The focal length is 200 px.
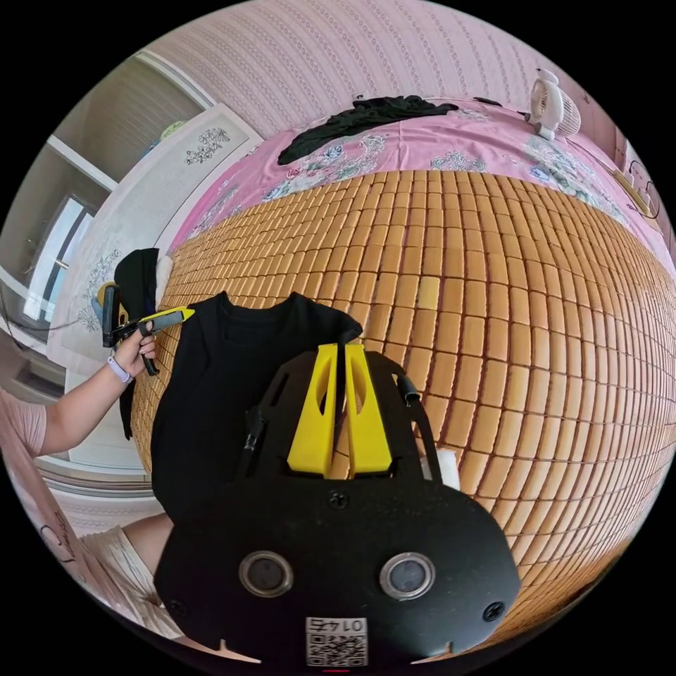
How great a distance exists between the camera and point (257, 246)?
1.148ft

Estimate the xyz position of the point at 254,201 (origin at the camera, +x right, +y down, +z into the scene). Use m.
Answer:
(-0.244, -0.416, 0.452)

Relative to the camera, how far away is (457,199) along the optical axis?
0.202 meters

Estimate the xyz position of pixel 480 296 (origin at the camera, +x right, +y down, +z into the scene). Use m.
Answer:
(0.140, -0.048, 0.162)

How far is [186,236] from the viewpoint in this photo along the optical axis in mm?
696

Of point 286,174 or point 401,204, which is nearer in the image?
point 401,204

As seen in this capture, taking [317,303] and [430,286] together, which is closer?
[430,286]

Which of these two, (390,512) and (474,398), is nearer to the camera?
(390,512)

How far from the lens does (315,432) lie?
0.221 ft

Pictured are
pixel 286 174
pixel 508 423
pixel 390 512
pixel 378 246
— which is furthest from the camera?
pixel 286 174

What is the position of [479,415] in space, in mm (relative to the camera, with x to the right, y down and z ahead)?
(119, 60, 136)

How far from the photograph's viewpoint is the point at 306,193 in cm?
34.9

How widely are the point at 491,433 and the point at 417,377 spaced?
85mm

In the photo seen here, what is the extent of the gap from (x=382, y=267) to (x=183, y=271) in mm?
685

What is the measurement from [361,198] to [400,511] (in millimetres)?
364

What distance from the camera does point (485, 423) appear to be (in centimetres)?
13.2

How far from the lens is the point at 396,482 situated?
4.7cm

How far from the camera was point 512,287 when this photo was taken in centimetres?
14.9

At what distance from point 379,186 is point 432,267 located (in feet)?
0.645

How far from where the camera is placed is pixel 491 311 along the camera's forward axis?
15.4 cm

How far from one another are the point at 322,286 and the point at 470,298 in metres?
0.171

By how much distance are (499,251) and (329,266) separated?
0.211 m

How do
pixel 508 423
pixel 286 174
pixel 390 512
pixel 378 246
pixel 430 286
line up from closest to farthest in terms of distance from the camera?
pixel 390 512, pixel 508 423, pixel 430 286, pixel 378 246, pixel 286 174
